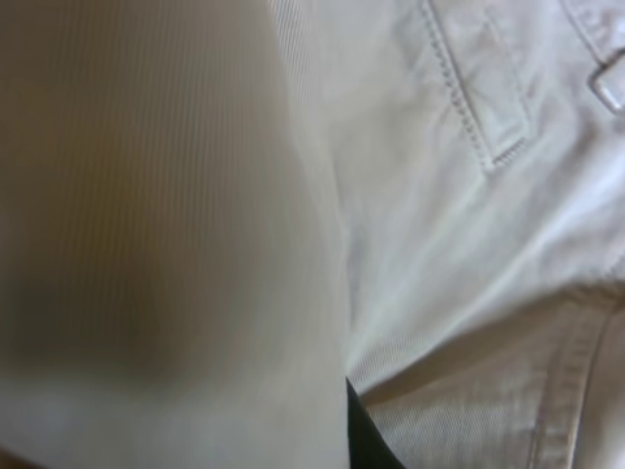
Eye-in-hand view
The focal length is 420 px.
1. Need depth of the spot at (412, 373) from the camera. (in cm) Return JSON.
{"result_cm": 14.5}
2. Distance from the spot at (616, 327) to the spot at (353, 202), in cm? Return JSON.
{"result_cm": 15.7}
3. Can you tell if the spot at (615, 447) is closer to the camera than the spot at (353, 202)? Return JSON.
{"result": false}
